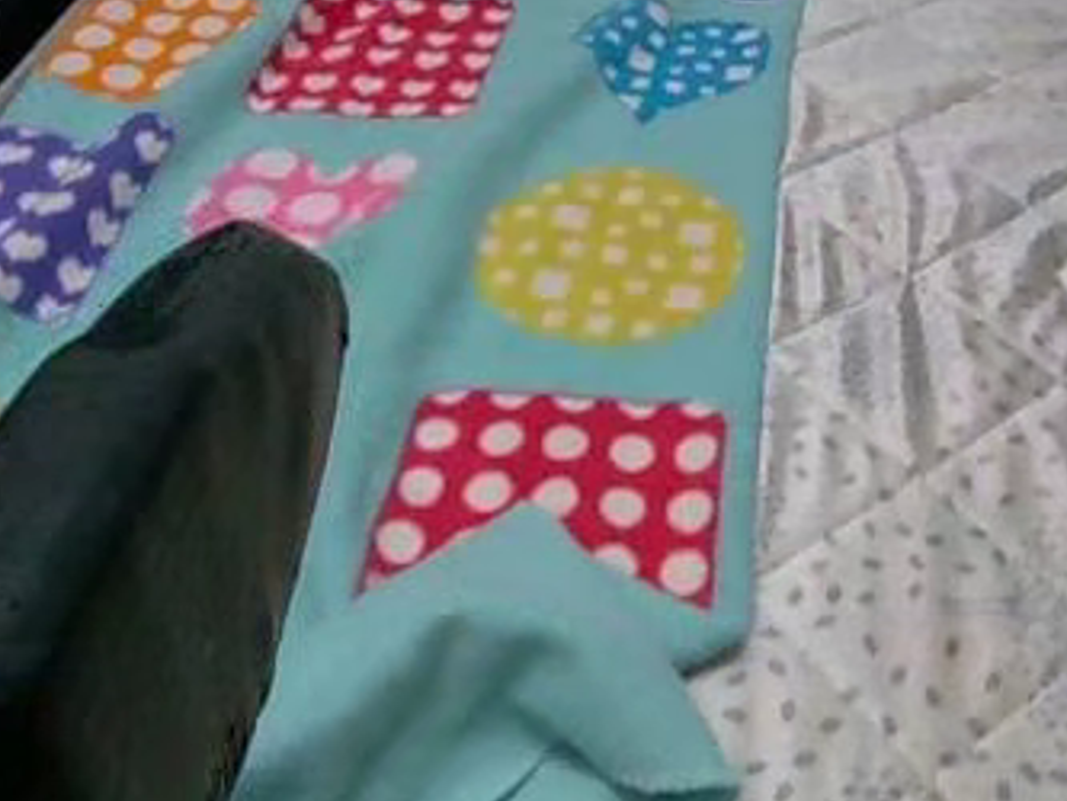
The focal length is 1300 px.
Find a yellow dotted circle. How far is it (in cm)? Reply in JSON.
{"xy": [613, 254], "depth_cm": 66.2}
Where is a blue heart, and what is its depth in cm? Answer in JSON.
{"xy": [655, 62], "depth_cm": 80.6}
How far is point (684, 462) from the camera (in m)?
0.558
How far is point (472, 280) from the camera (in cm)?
64.2
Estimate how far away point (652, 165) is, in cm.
72.4
